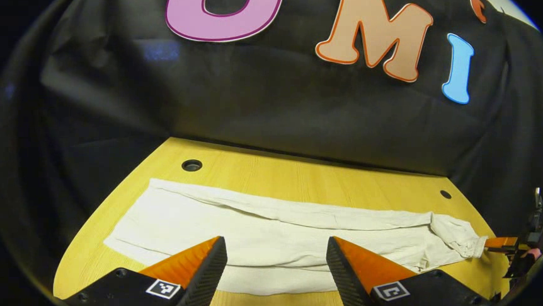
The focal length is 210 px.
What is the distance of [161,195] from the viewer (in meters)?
0.38

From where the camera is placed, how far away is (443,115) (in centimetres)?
45.3

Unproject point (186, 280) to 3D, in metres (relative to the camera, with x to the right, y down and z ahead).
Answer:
(-0.046, 0.076, 0.079)

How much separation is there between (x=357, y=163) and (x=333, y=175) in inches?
4.42

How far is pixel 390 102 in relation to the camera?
0.45 metres

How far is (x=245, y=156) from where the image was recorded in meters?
0.57

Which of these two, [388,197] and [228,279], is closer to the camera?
[228,279]

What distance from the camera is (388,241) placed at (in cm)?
30.6

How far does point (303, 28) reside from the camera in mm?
348

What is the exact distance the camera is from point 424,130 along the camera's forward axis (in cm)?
48.8

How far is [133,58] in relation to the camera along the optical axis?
36.8 centimetres

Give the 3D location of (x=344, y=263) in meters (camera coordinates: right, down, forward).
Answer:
(0.045, 0.077, 0.101)

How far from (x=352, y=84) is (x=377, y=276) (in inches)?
18.24

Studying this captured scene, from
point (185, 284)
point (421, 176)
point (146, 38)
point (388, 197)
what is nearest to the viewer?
point (185, 284)

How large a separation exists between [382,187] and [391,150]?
0.443 ft

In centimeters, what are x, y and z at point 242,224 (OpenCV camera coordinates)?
(-5.2, 14.3, 33.6)

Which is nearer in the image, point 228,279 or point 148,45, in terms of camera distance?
point 228,279

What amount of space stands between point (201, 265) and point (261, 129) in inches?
17.76

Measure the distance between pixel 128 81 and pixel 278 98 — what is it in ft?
1.35

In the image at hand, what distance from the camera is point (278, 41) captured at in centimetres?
37.1

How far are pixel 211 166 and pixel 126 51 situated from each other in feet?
1.41

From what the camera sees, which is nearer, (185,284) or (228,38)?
(185,284)

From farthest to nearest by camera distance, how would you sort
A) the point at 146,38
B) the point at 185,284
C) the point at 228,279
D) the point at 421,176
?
1. the point at 421,176
2. the point at 146,38
3. the point at 228,279
4. the point at 185,284
